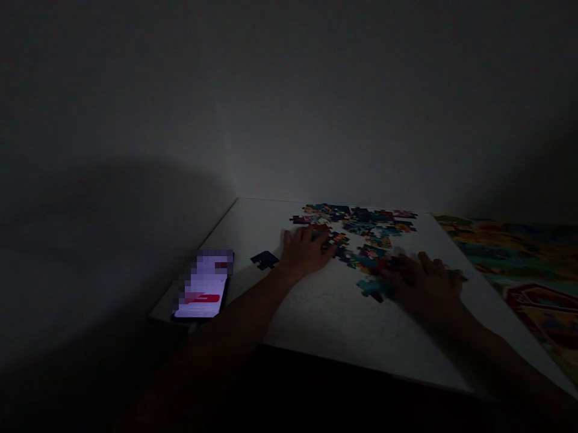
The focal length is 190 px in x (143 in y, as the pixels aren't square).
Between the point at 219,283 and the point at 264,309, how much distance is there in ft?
0.335

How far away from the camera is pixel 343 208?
1.915ft

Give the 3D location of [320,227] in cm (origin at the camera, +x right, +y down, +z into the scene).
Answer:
(7.7, 3.7, 49.2)

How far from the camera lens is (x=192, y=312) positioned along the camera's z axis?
0.280 m

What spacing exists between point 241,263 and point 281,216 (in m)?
0.209

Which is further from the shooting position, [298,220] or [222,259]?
[298,220]

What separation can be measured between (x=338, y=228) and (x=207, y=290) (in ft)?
1.154

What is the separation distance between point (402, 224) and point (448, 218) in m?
0.146

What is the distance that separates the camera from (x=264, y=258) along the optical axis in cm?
40.0

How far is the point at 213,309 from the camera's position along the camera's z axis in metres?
0.287

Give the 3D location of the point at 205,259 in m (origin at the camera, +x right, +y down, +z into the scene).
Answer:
(-0.181, 0.124, 0.388)

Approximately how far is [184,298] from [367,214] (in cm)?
51.6

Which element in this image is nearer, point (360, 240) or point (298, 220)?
point (360, 240)

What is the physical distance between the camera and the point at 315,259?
36.8 centimetres

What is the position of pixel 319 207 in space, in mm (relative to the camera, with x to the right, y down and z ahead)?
(89, -37, 577)

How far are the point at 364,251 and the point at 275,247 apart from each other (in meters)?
0.198

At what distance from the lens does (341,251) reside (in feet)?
1.416

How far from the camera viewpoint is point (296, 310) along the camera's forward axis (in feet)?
0.996

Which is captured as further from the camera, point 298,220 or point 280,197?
point 280,197

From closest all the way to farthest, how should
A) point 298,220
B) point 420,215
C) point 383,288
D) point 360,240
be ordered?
point 383,288
point 360,240
point 298,220
point 420,215

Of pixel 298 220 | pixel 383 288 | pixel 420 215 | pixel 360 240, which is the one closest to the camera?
pixel 383 288

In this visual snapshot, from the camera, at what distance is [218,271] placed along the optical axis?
0.387m

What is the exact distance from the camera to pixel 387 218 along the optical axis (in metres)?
0.549
